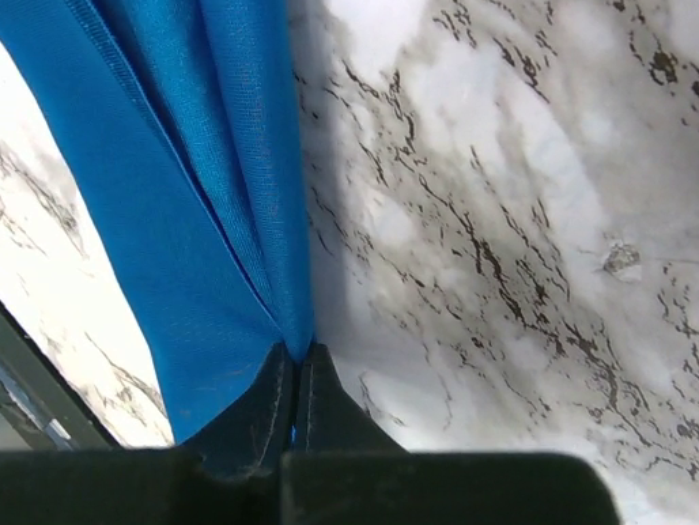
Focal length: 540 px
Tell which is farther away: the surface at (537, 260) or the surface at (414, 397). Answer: the surface at (414, 397)
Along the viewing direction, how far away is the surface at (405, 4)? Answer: roughly 96mm
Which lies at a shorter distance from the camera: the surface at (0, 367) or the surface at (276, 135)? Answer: the surface at (276, 135)
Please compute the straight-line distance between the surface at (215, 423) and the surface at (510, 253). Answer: roughly 66mm
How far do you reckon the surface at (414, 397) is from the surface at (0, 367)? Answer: roughly 298mm
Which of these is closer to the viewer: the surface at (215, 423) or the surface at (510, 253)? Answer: the surface at (215, 423)
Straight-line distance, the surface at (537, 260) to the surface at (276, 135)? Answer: roughly 59mm
